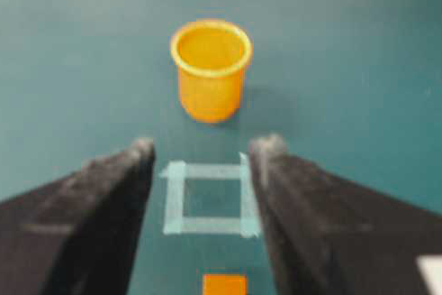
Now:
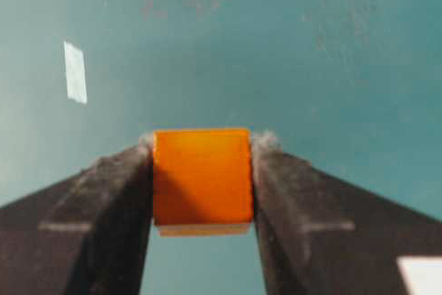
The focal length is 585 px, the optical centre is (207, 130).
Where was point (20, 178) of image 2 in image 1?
out of view
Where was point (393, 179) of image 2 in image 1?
out of view
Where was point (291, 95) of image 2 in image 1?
out of view
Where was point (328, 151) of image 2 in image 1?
out of view
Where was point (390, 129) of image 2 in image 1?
out of view
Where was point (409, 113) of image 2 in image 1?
out of view
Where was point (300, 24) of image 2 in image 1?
out of view
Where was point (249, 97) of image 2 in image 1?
out of view
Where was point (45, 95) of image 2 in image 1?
out of view
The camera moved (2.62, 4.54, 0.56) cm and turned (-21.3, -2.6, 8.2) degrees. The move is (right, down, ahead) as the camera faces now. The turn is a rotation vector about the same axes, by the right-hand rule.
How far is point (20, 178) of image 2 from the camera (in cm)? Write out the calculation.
Match in image 1: out of view, so can't triangulate
Depth ≈ 32.1 cm
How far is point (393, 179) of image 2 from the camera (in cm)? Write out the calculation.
Match in image 1: out of view, so can't triangulate
Depth ≈ 30.6 cm
